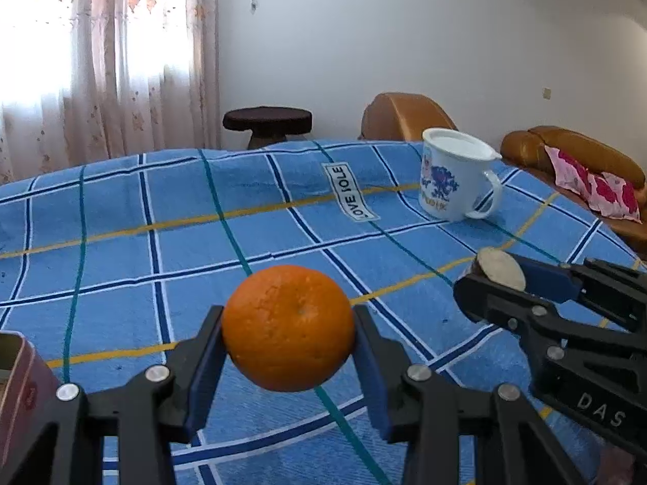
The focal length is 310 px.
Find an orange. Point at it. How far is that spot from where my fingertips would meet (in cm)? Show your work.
Where the fingertips would meet: pixel (288, 315), depth ≈ 13.1 cm
Orange: pixel (287, 324), depth ≈ 9.2 cm
Forward = object depth - fingertip depth = 9.2 - 13.1 = -3.9 cm
Right of the fingertips ≈ 0.0 cm
Down from the fingertips ≈ -0.8 cm
Distance = sqrt(forward^2 + right^2 + down^2) = sqrt((-3.9)^2 + 0.0^2 + (-0.8)^2) = 4.0 cm
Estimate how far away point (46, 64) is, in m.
0.80
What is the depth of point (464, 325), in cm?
20.3
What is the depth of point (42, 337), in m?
0.18
